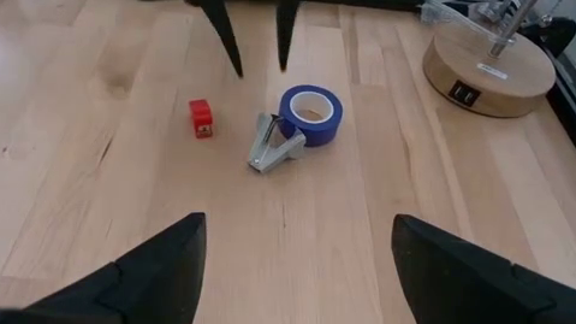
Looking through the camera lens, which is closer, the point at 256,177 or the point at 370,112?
the point at 256,177

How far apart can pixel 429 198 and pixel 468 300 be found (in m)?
0.303

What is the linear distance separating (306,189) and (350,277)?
8.5 cm

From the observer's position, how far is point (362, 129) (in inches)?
15.97

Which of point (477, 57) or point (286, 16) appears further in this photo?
point (477, 57)

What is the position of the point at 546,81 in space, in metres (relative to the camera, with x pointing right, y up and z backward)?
(0.282, 0.088, -0.440)

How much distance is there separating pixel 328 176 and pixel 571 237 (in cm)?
22.1

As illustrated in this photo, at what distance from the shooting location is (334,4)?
546mm

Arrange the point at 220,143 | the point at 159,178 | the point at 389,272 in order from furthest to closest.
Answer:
the point at 220,143, the point at 159,178, the point at 389,272

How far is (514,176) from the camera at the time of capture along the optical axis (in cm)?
39.3

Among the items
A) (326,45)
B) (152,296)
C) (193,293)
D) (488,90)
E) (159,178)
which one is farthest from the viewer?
(326,45)

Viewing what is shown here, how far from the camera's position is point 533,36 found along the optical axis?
0.523 m

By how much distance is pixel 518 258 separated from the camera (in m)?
0.337

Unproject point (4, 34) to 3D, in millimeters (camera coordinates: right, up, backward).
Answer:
(-322, 145, -424)

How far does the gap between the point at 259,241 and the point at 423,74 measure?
11.72 inches

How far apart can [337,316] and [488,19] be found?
0.393 metres

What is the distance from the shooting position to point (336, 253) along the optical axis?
1.038 ft

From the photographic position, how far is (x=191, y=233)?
0.089m

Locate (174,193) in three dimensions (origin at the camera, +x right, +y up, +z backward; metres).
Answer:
(-0.097, -0.027, -0.330)

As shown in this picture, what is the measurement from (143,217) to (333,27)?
34.6 centimetres

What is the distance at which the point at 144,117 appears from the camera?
377 millimetres

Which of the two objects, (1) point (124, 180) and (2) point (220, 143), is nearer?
(1) point (124, 180)

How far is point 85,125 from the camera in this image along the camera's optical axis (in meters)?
0.361
